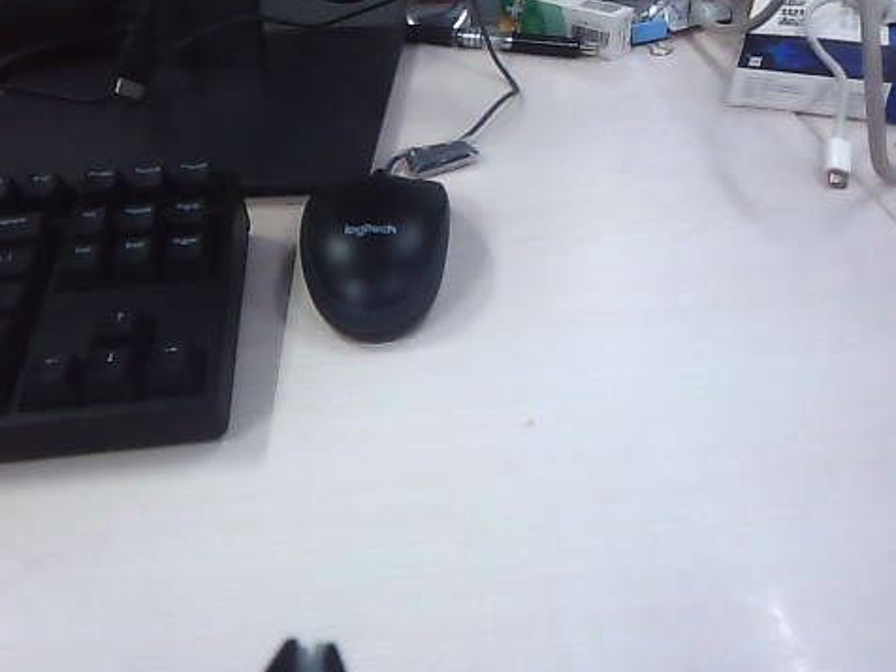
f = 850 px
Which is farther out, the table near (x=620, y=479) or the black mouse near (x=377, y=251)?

the black mouse

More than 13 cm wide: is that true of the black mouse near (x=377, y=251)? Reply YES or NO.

NO

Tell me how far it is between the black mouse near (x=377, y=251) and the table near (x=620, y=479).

0.122 m

